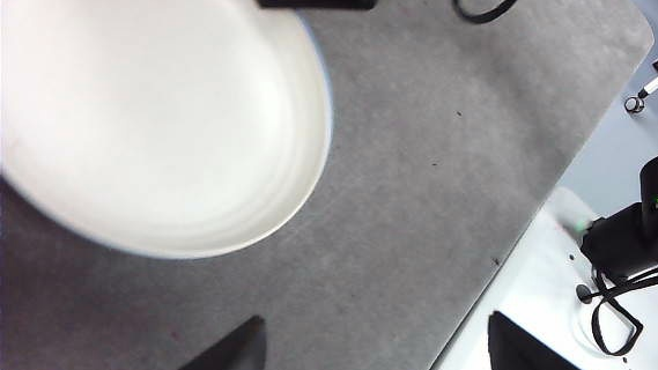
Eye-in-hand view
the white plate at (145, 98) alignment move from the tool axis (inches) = left: 5.4; up: 0.8
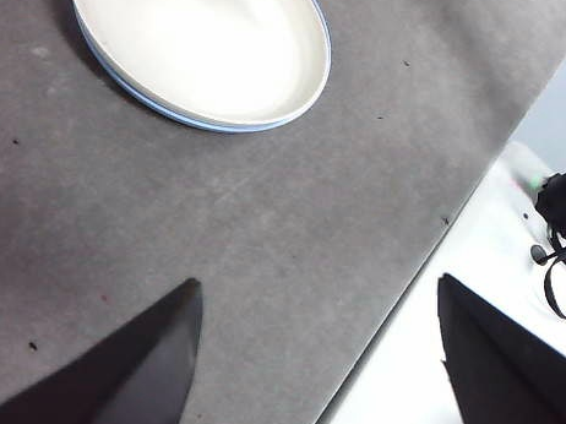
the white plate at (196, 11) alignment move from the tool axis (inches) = left: 4.0; up: 1.0
